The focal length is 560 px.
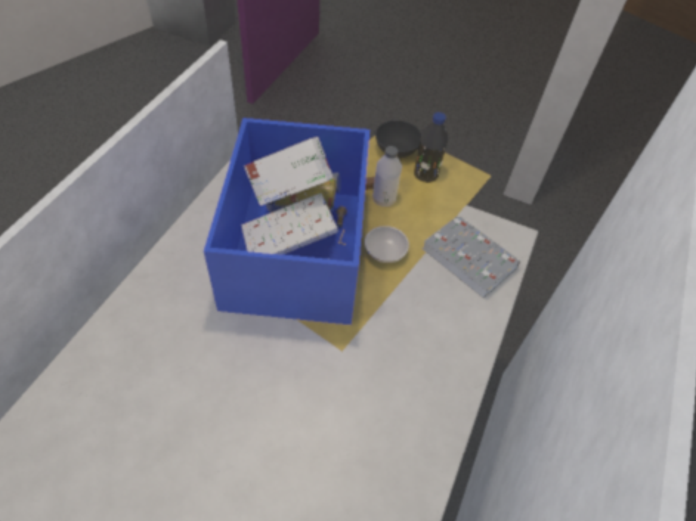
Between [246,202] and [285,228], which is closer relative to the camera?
[285,228]

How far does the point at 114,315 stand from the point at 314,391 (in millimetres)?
475

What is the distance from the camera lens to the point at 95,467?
1.041m

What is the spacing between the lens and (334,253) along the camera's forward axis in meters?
1.368

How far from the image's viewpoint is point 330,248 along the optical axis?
4.513 feet

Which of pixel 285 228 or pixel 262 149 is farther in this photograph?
pixel 262 149

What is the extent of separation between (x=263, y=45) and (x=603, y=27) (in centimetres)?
154.1

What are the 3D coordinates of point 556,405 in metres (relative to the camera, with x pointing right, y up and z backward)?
(0.380, -0.264, -1.052)

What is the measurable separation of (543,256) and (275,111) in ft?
4.797

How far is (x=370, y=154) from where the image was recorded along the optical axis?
1.590 m

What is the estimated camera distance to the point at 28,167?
2.501 m

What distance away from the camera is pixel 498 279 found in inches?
51.82

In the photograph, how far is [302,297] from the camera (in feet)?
3.872

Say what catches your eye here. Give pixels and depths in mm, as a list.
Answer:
- bowl (386,244): 1393 mm
- bottle (432,149): 1440 mm
- book (470,256): 1353 mm
- box (288,171): 1189 mm

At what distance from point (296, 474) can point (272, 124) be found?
0.766 meters

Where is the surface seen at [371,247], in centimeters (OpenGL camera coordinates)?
(5.7, 3.3, -138.0)

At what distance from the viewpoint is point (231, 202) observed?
1235mm

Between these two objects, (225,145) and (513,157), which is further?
(513,157)
